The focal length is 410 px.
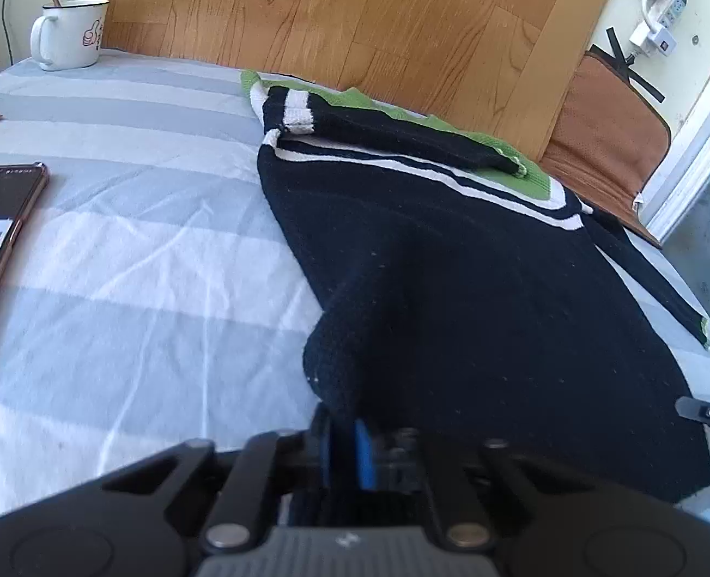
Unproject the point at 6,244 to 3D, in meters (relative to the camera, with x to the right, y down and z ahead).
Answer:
(-0.175, -0.027, 0.150)

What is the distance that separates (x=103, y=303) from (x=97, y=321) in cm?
1.1

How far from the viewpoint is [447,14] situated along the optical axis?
0.481 metres

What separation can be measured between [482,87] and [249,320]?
558mm

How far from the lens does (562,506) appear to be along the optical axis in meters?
0.060

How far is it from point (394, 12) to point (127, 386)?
561 millimetres

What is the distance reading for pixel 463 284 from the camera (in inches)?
9.33

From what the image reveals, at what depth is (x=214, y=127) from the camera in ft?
1.021

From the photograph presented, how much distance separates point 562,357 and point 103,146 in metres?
0.344

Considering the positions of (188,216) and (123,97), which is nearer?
(188,216)

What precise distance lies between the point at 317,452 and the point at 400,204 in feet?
0.694

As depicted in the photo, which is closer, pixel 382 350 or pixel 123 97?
pixel 382 350

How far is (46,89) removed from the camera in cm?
28.8

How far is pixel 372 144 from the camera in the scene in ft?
1.130

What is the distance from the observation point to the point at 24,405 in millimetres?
114

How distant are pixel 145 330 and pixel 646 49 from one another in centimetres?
81.1

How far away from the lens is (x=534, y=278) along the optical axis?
278 mm

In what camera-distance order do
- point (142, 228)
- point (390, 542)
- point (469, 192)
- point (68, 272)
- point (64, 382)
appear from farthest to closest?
point (469, 192), point (142, 228), point (68, 272), point (64, 382), point (390, 542)

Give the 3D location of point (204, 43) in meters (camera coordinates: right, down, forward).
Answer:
(-0.203, -0.344, 0.463)

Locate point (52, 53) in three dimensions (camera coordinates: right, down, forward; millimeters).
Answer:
(-346, -285, 316)

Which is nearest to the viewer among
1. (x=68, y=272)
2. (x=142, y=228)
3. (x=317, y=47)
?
(x=68, y=272)

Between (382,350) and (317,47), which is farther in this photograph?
(317,47)

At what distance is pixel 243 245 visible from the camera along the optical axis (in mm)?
219
